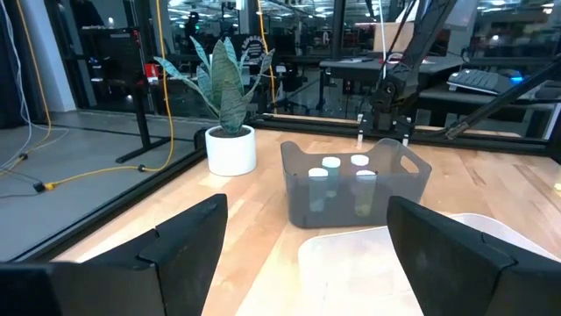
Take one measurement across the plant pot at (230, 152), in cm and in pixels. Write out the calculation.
Physical span ≈ 9.4 cm
Edges: (207, 151), (255, 150)
Apparent span = √((255 − 207)² + (151 − 150)²) = 48 px
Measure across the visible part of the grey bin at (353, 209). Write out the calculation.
Physical span ≈ 18.7 cm
Edges: (286, 185), (427, 181)
Apparent span = √((427 − 286)² + (185 − 181)²) = 141 px
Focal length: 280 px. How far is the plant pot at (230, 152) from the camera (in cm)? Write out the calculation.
Depth = focal length × physical span / apparent span = 280 × 9.4 / 48 = 54.8 cm
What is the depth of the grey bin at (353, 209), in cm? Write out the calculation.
Depth = focal length × physical span / apparent span = 280 × 18.7 / 141 = 37.1 cm
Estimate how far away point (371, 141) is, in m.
0.722
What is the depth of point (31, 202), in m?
1.911
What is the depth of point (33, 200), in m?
1.934
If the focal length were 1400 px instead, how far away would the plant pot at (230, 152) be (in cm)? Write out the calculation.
Depth = focal length × physical span / apparent span = 1400 × 9.4 / 48 = 274.2 cm
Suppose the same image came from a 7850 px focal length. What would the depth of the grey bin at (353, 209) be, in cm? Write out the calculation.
Depth = focal length × physical span / apparent span = 7850 × 18.7 / 141 = 1041.1 cm
